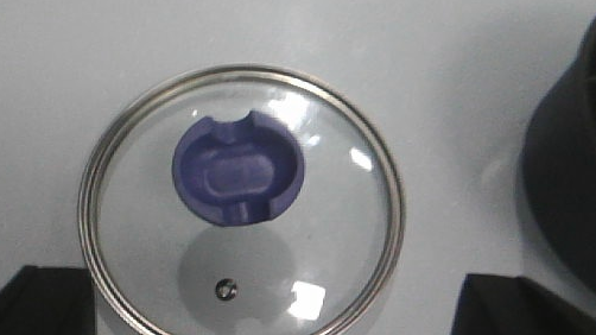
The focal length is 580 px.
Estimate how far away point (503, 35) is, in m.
0.364
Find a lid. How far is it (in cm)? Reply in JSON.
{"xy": [241, 206], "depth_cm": 26.5}
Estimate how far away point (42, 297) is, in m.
0.091
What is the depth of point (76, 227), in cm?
31.6
